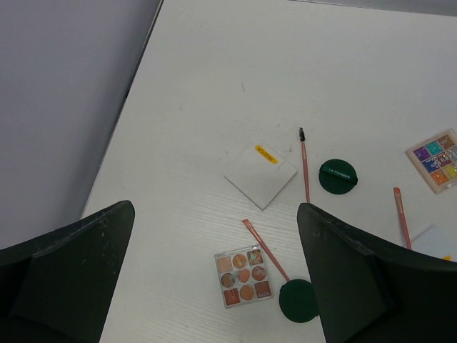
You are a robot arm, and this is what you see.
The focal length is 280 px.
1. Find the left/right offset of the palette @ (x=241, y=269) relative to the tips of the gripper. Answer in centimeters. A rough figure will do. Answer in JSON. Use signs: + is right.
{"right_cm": 3}
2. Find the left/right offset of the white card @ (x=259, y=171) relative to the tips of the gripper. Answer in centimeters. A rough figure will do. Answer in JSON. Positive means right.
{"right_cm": 5}
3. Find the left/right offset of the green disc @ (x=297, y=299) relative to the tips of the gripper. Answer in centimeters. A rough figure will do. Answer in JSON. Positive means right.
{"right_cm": 10}
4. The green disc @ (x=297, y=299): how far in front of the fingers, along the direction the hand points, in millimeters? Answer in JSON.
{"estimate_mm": 21}
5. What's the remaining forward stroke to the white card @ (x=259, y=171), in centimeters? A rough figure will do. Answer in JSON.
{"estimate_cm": 18}
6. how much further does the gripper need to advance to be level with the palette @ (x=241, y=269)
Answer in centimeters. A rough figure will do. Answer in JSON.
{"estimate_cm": 6}
